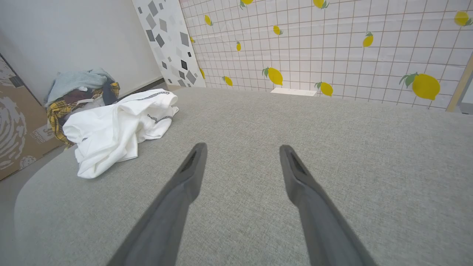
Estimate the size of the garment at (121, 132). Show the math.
Actual size ≈ 18.5 cm
Endpoints: (77, 148), (173, 115)
Size in pixels = √((173 − 77)² + (148 − 115)²) = 102 px
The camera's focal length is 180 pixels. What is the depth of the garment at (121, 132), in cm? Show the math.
Depth = focal length × actual size / size in pixels = 180 × 18.5 / 102 = 32.6 cm
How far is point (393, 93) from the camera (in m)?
0.672
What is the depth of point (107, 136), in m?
0.315
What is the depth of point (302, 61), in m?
0.814
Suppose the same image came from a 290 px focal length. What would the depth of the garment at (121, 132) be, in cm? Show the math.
Depth = focal length × actual size / size in pixels = 290 × 18.5 / 102 = 52.6 cm
